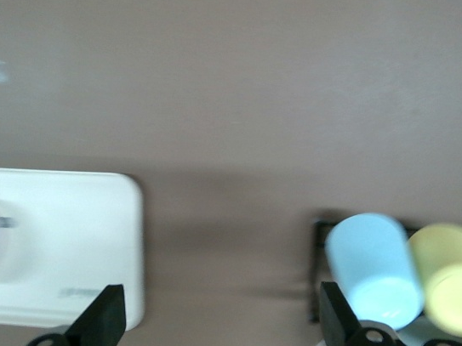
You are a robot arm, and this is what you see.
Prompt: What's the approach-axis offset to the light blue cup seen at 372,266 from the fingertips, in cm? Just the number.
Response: 10.3

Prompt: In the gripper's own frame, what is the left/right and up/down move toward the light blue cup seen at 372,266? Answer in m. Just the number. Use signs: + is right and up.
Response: (0.114, -0.031)

